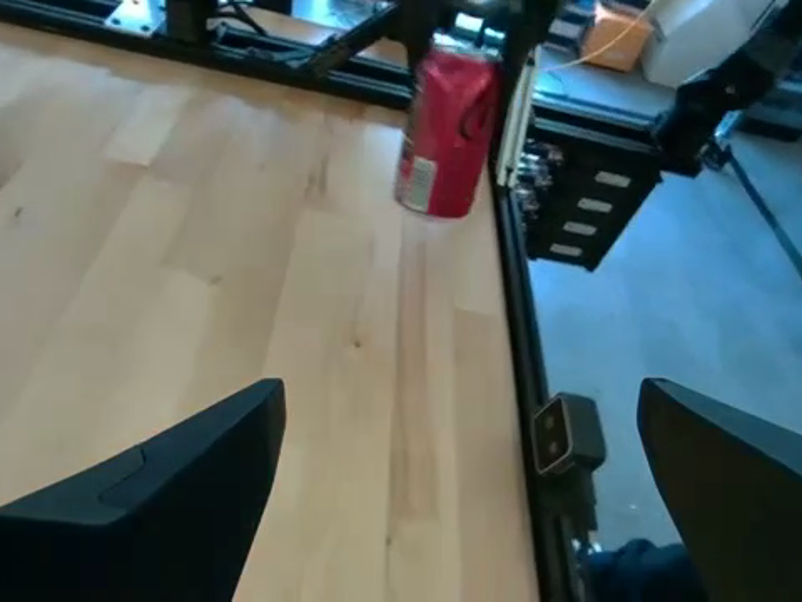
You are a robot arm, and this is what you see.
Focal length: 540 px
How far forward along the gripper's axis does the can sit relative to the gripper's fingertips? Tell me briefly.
363 mm forward.

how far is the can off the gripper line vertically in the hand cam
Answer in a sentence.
Go 64 mm up.

